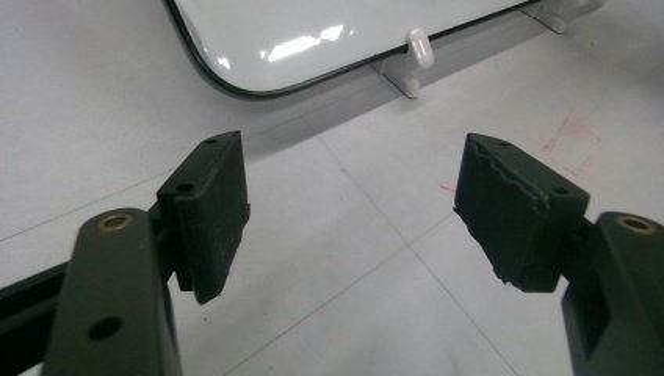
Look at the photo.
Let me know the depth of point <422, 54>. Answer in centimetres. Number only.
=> 18.4
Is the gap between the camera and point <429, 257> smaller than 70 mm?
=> No.
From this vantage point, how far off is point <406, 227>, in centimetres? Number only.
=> 15.9
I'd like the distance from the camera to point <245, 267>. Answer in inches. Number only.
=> 5.5
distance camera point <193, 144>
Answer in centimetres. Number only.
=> 16.9
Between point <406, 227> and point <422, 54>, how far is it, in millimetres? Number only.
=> 96
